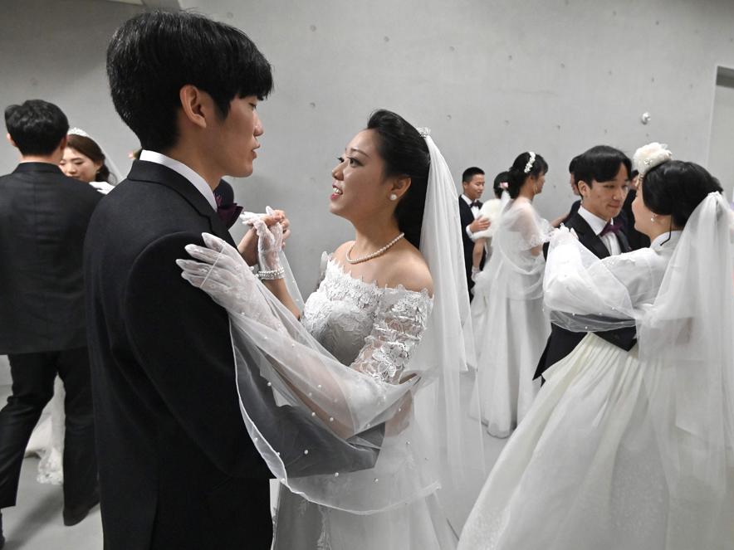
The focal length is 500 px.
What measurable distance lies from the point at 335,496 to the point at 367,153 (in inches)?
35.1

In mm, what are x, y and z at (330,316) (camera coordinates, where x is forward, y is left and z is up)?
(1355, 99, -114)

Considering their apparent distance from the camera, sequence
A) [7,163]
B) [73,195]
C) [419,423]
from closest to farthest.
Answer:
1. [419,423]
2. [73,195]
3. [7,163]

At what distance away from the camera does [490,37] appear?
439 centimetres

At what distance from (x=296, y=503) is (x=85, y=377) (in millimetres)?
1439

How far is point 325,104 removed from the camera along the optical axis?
3841 millimetres

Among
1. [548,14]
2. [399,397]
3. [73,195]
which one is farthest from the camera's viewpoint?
[548,14]

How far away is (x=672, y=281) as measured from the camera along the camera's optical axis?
1598 mm

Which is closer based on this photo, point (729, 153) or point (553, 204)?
point (553, 204)

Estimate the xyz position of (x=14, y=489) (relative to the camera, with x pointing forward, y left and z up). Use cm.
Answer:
(202, 144, -88)

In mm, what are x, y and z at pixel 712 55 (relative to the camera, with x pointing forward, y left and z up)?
(5572, -3878, 2467)

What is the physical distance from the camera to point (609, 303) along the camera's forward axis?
1693 mm

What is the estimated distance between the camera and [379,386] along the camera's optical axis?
3.46 ft

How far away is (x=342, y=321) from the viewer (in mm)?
1333

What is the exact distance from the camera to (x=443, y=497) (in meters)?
2.11

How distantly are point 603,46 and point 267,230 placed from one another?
4.96 meters

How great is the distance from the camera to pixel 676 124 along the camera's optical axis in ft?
18.0

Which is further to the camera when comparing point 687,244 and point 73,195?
point 73,195

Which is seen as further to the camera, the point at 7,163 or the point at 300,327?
the point at 7,163

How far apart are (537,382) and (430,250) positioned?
1.90 m

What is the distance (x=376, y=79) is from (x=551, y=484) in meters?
3.29

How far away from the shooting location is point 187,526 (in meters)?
0.81

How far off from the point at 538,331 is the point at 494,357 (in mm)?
309
